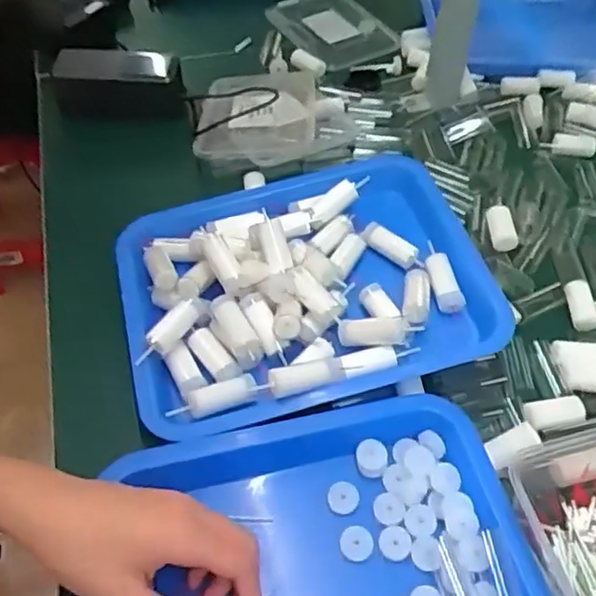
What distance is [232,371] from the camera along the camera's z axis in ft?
1.516

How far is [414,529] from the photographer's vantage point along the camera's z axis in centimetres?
41.2

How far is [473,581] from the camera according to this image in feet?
1.273

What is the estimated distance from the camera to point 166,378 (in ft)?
1.500

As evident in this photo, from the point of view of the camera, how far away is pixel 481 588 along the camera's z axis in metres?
0.386

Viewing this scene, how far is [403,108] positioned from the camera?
0.699 meters

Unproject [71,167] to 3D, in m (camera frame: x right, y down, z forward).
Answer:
(-0.228, -0.132, 0.630)

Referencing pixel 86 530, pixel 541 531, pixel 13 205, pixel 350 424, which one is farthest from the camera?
pixel 13 205

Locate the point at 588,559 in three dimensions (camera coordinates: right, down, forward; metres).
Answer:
(0.176, 0.158, 0.379)

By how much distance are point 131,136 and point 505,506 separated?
489 millimetres

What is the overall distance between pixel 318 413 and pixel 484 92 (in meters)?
0.456

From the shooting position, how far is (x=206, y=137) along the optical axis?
2.054 ft

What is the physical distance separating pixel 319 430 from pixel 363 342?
0.077 metres

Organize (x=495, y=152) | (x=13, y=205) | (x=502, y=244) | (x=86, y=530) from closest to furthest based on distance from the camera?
(x=86, y=530) < (x=502, y=244) < (x=495, y=152) < (x=13, y=205)

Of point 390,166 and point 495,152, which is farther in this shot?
point 495,152

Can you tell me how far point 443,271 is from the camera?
1.654 feet

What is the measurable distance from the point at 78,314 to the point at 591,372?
50.6cm

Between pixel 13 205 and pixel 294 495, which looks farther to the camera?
pixel 13 205

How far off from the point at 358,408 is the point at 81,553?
19.9cm

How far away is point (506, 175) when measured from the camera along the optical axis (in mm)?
612

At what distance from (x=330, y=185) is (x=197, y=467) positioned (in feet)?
0.910

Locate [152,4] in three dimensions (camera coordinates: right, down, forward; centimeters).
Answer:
(-19.4, -39.1, 83.5)

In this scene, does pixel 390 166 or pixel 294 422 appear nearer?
pixel 294 422
